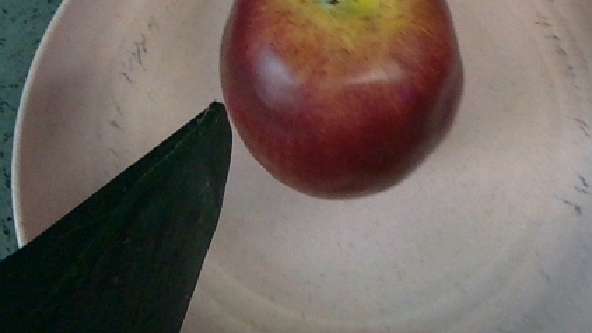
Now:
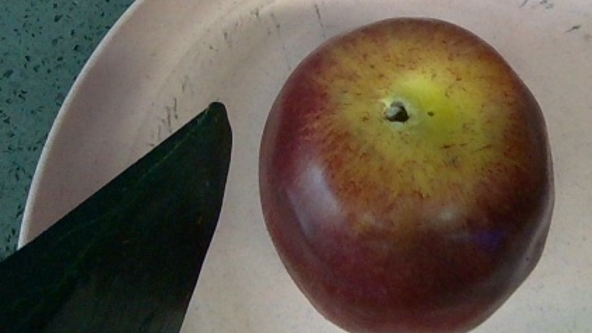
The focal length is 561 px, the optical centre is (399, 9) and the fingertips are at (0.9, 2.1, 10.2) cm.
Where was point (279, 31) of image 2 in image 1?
out of view
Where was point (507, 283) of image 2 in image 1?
[423, 129]
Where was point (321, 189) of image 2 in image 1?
[268, 53]
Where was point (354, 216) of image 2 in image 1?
[295, 69]
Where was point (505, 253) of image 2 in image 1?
[418, 99]
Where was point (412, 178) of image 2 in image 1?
[340, 40]
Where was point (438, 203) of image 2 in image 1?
[361, 57]
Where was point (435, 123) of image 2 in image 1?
[359, 5]
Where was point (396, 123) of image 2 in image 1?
[327, 5]
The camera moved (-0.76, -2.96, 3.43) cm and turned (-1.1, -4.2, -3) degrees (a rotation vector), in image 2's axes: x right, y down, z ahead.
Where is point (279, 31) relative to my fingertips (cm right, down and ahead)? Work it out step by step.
Same point in image 1: out of view, so can't triangulate
Depth by eye ~ 20.8 cm
Right of the camera = (x - centre x) * depth / focal length = (279 - 399) * 20.8 / 561 = -4.4 cm
Down from the camera = (y - centre y) * depth / focal length = (31 - 9) * 20.8 / 561 = 0.8 cm
From the fingertips = (right, down, depth) - fingertips = (-4.4, 0.8, 20.8) - (0.9, 2.1, 10.2) = (-5.3, -1.3, 10.6) cm
Between the fingers? no
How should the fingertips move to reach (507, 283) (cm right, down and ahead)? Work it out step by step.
Same point in image 1: (423, 129)
Lens distortion: small
Corrected for the turn = (423, 129) rotated by (1.1, 4.2, 3) degrees = (458, 121)
Disparity in y = 121 - 283 = -162 px
Pixels from centre = 121 - 9 = 112 px
Depth = (focal length * move down - pixels from centre * move ahead) / disparity = (561 * (-2.96) - 112 * 3.43) / (-162) = (-1660.56 - 384.16) / (-162) = -2044.72 / (-162) = 12.6 cm
Right of the camera = (x - centre x) * depth / focal length = (507 - 399) * 12.6 / 561 = 2.4 cm
Down from the camera = (y - centre y) * depth / focal length = (283 - 9) * 12.6 / 561 = 6.2 cm
From the fingertips = (right, down, depth) - fingertips = (2.4, 6.2, 12.6) - (0.9, 2.1, 10.2) = (1.5, 4.1, 2.4) cm
Between the fingers? no
